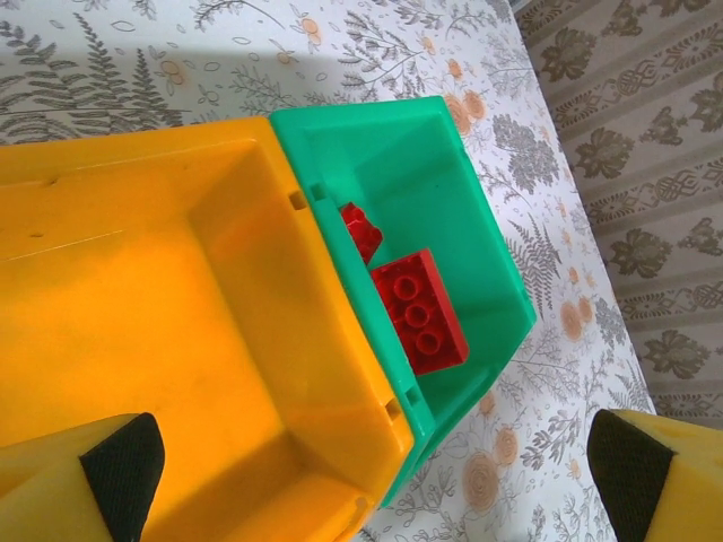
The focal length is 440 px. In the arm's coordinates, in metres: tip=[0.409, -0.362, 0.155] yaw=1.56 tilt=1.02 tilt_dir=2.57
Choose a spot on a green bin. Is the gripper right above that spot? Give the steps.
Green bin: at (487, 227)
Going straight down, the gripper lands at: (175, 435)
Offset right in the picture ≈ 0.131 m
Offset up in the picture ≈ 0.107 m
Picture right, in the arm's axes = (cos(yaw), sin(yaw)) = (cos(1.56), sin(1.56)) = (0.011, 1.000)
Picture up, in the arm's axes = (-sin(yaw), cos(yaw)) = (-1.000, 0.011)
Move = offset right · picture right + offset up · picture up = 0.131 · (0.011, 1.000) + 0.107 · (-1.000, 0.011) = (-0.106, 0.132) m
Target = tip + move = (0.409, -0.362) + (-0.106, 0.132) = (0.303, -0.230) m
Distance to move = √((-0.106)² + 0.132²) = 0.169 m
Lined up (within 0.02 m)? 0.169 ≥ 0.02, so no
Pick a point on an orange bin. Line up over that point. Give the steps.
Orange bin: at (170, 293)
Going straight down, the gripper lands at: (175, 435)
Offset right in the picture ≈ -0.011 m
Offset up in the picture ≈ 0.061 m
Picture right, in the arm's axes = (cos(yaw), sin(yaw)) = (cos(1.56), sin(1.56)) = (0.011, 1.000)
Picture up, in the arm's axes = (-sin(yaw), cos(yaw)) = (-1.000, 0.011)
Move = offset right · picture right + offset up · picture up = -0.011 · (0.011, 1.000) + 0.061 · (-1.000, 0.011) = (-0.061, -0.010) m
Target = tip + move = (0.409, -0.362) + (-0.061, -0.010) = (0.348, -0.372) m
Distance to move = √((-0.061)² + (-0.010)²) = 0.062 m
Lined up before moving (within 0.02 m)? 0.062 ≥ 0.02, so no
